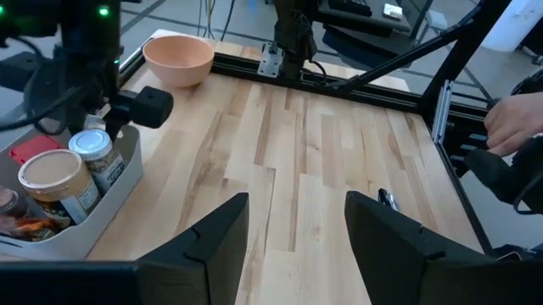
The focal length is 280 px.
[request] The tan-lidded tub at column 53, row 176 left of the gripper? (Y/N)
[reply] Y
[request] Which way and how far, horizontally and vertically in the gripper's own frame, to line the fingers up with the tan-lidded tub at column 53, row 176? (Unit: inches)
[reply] left: 9.8 in; down: 2.6 in
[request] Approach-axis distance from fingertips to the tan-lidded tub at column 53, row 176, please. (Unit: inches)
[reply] approx. 6.7 in
